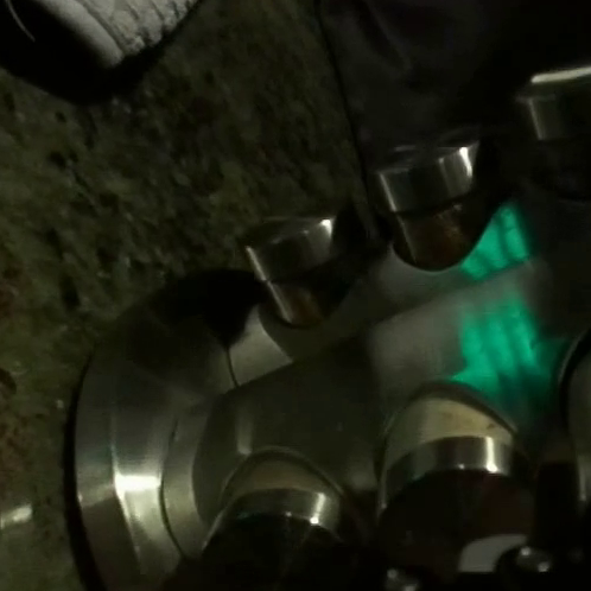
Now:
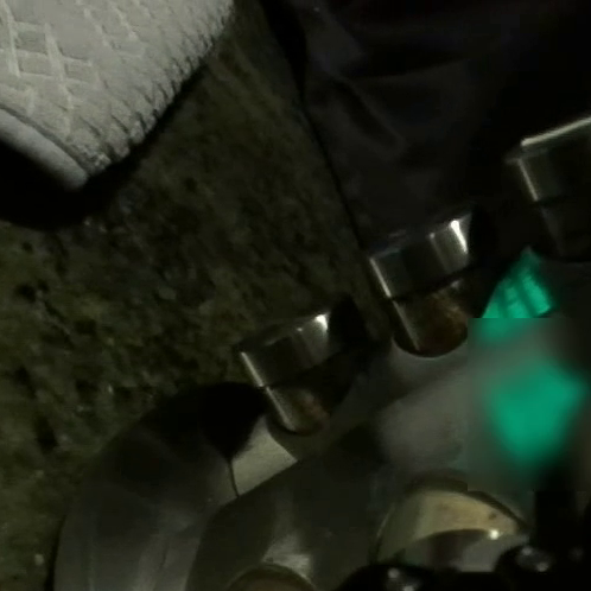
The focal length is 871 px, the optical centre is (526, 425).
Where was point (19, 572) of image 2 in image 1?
[42, 412]
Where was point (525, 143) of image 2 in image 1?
[535, 80]
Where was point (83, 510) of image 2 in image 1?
[104, 365]
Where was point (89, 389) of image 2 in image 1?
[108, 258]
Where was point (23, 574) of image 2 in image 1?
[45, 415]
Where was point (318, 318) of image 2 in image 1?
[323, 222]
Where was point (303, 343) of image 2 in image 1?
[307, 244]
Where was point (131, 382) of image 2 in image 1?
[145, 257]
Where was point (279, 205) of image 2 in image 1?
[288, 109]
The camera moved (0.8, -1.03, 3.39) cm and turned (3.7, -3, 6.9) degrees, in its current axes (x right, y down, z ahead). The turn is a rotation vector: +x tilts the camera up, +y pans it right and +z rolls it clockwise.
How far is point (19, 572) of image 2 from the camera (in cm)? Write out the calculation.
Match in image 1: (42, 412)
Lens distortion: small
Without the rotation = (42, 412) rotated by (-3.7, 3, -6.9) degrees = (104, 522)
Disparity in x = 104 - 19 = 85 px
Pixels from centre = 104 - 526 = -422 px
Depth = (focal length * move right - pixels from centre * move ahead) / disparity = (871 * 0.8 - (-422) * 3.39) / 85 = (696.8 - (-1430.58)) / 85 = 2127.38 / 85 = 25.0 cm
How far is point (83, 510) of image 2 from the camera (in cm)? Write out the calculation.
Match in image 1: (104, 365)
Lens distortion: small
Without the rotation = (104, 365) rotated by (-3.7, 3, -6.9) degrees = (158, 469)
Disparity in x = 158 - 83 = 75 px
Pixels from centre = 158 - 526 = -368 px
Depth = (focal length * move right - pixels from centre * move ahead) / disparity = (871 * 0.8 - (-368) * 3.39) / 75 = (696.8 - (-1247.52)) / 75 = 1944.32 / 75 = 25.9 cm
